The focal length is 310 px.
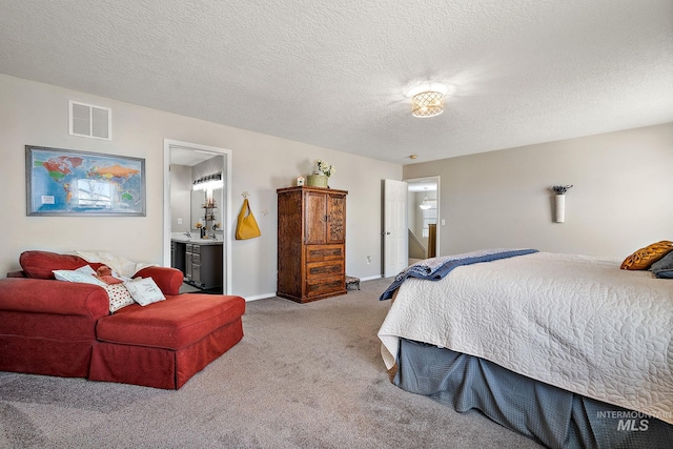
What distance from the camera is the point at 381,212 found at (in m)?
6.32

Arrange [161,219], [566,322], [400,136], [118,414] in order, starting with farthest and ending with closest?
[400,136] > [161,219] > [118,414] > [566,322]

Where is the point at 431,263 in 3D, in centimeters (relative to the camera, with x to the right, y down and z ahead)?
(67, 27, 217)

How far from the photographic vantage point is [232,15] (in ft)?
6.25

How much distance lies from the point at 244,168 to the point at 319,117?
1339 millimetres

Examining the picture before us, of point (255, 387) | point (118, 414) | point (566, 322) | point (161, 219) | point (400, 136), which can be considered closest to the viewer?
point (566, 322)

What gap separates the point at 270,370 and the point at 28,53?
9.96 ft

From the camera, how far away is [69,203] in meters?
3.01

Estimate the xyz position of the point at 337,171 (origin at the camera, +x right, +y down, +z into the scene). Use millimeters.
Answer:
(9, -935, 5496)

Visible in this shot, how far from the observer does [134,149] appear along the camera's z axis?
3.39 metres

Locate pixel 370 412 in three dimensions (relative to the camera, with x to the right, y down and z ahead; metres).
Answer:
(0.20, 1.10, 1.81)

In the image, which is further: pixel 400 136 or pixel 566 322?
pixel 400 136

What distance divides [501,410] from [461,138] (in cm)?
384

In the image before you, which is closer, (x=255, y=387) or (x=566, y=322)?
(x=566, y=322)

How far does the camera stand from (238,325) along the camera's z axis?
9.23 ft

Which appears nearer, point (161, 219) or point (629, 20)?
point (629, 20)

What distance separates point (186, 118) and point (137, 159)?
793mm

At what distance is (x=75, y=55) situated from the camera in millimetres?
2389

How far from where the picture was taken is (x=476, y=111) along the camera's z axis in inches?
139

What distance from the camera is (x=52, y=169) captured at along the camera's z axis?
2918 millimetres

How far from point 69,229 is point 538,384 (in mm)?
3996

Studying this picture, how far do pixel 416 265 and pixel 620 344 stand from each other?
1089 mm

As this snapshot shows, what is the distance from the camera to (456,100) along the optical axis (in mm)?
3195
